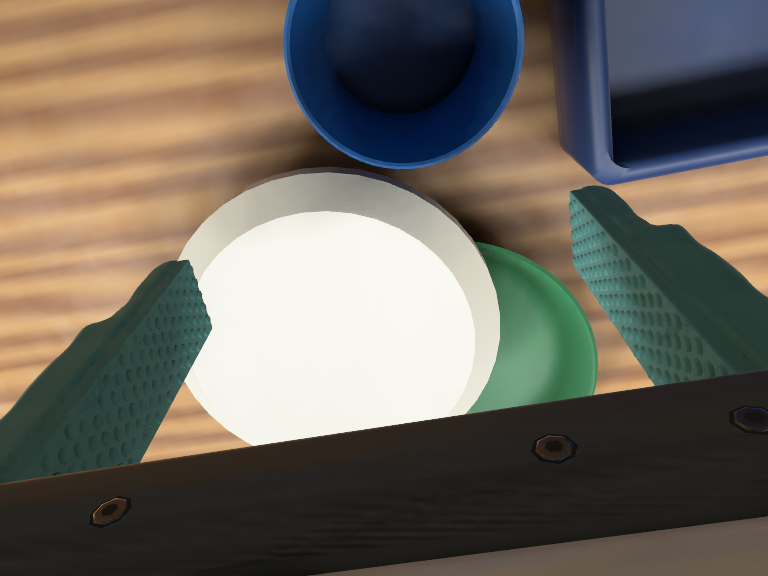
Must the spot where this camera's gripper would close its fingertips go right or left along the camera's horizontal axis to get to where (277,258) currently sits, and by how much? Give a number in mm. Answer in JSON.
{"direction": "left", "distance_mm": 37}

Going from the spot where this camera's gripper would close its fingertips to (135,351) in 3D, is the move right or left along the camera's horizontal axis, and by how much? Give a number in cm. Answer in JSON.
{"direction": "left", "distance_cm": 5.7}

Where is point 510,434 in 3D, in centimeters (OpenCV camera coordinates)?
(1.4, 1.6, 7.1)

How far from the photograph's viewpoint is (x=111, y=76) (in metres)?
0.251

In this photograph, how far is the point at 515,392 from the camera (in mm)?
299

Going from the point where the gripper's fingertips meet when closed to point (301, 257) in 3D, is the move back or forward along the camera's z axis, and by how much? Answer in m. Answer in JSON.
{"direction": "forward", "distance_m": 0.038}

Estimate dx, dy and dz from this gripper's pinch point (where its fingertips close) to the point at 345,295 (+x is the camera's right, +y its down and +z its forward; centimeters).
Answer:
(-1.3, 1.0, 4.3)

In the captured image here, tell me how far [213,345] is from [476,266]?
0.341ft

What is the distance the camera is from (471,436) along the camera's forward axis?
0.235 feet

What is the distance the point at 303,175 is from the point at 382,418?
10.1 centimetres

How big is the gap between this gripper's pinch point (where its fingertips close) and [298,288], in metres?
0.053

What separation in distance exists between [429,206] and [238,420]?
4.56 inches

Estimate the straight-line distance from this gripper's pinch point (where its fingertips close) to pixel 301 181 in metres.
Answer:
0.054

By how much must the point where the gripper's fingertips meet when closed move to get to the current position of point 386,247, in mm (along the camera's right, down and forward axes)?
(2, -7, 36)

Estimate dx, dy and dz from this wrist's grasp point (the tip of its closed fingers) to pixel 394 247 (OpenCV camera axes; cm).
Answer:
(0.4, -0.7, 3.6)

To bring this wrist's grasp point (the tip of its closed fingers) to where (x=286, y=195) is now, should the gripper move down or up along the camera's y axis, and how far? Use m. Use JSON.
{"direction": "up", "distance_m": 0.025}

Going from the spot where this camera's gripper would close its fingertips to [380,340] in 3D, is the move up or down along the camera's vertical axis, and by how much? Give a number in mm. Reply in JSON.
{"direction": "down", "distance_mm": 27}

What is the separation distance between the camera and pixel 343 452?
73 mm

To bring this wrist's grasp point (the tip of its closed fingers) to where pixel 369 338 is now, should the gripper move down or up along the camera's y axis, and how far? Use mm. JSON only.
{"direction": "down", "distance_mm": 26}

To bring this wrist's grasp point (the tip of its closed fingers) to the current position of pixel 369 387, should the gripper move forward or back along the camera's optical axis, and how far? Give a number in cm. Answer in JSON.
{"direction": "forward", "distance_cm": 6.0}
